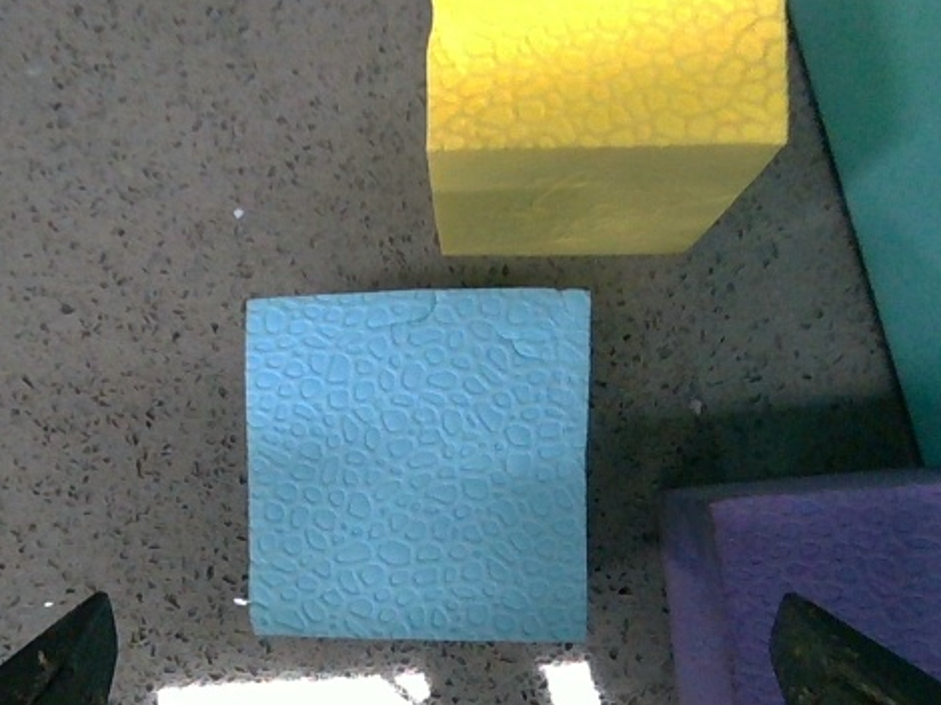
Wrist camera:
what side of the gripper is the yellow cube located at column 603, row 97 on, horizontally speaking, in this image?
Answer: right
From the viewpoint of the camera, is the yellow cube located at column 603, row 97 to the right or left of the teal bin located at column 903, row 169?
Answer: left
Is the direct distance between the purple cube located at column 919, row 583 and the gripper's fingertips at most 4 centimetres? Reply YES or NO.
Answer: NO
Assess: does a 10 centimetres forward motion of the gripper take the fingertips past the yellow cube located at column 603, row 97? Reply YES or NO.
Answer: YES
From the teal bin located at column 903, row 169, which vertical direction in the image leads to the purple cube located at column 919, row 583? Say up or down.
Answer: down
